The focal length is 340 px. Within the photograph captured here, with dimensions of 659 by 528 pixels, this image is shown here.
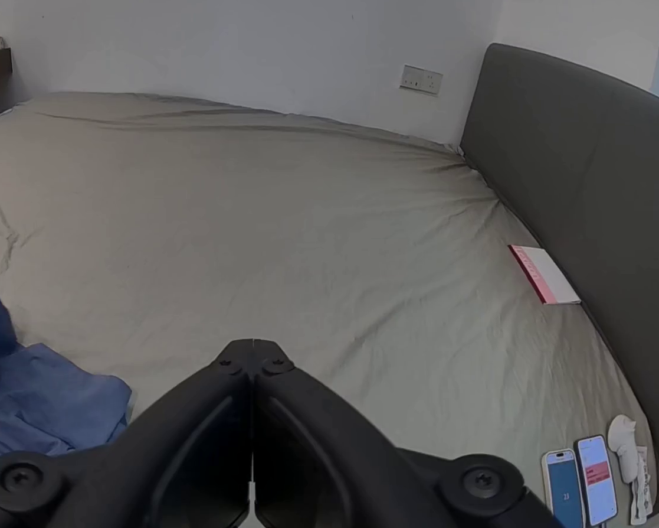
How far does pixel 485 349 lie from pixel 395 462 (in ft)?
1.883

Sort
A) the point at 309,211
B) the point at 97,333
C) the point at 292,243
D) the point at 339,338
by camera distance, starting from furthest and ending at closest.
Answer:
1. the point at 309,211
2. the point at 292,243
3. the point at 339,338
4. the point at 97,333

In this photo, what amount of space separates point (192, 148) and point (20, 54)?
1.277m

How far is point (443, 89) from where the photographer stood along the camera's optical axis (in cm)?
126.5

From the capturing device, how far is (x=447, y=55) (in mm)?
1168

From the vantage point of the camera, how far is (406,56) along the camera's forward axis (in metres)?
1.170

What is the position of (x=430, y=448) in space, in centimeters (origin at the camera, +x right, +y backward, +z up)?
(14.3, -40.5, -24.7)

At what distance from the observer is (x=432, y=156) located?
126.0 centimetres

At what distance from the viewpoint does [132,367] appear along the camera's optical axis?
0.378 meters

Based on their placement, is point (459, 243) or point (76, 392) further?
point (459, 243)

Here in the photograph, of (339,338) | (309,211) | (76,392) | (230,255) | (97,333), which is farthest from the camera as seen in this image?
(309,211)

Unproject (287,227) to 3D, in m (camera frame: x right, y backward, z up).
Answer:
(-0.088, -0.693, 0.077)

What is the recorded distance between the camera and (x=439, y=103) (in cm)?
130.6

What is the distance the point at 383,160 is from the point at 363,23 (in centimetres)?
57.2

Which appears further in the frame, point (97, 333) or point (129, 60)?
point (129, 60)

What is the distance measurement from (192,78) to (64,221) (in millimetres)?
940

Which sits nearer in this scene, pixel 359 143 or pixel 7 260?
pixel 7 260

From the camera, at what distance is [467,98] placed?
1292 mm

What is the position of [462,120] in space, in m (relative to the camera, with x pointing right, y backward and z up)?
(0.627, -1.356, 0.604)

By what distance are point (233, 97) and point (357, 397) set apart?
1.250 meters

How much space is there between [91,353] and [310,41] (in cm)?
126.7

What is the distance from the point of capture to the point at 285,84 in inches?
47.78

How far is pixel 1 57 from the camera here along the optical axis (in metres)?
0.835
